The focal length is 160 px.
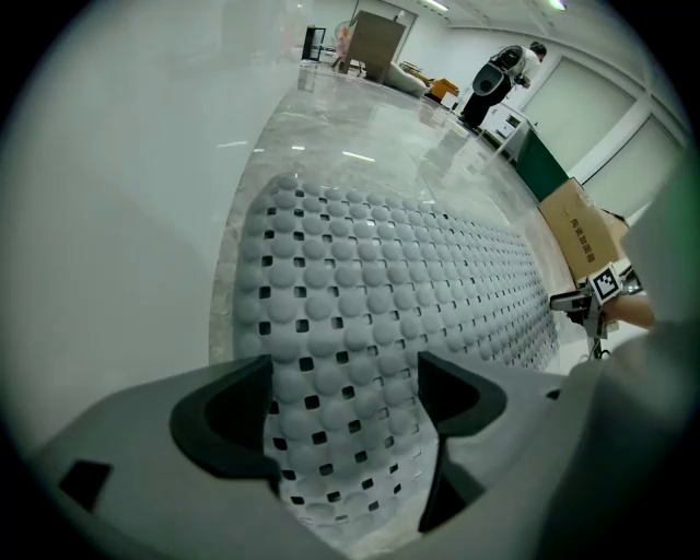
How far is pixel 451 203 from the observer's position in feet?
0.915

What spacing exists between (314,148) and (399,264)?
9.67 inches

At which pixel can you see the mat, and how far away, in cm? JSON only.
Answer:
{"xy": [361, 329], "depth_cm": 13.6}

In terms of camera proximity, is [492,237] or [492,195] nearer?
[492,237]

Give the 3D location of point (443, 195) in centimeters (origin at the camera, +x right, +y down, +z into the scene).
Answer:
(19.4, -16.3, 28.3)

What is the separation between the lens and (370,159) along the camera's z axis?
265 mm

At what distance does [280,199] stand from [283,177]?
0.040m

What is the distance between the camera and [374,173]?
24.6cm

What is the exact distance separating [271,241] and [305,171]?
5.23 inches

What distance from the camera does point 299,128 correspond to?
10.35 inches

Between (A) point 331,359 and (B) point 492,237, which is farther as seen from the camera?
(B) point 492,237

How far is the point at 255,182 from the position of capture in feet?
0.592

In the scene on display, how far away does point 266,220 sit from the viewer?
156 mm

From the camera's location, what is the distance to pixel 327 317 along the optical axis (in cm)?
13.2

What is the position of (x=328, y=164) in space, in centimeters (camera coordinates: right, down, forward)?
(-2.8, -17.5, 22.7)

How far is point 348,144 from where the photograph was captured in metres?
0.271

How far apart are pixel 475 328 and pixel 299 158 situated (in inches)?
13.63

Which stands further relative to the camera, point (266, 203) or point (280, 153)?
point (280, 153)
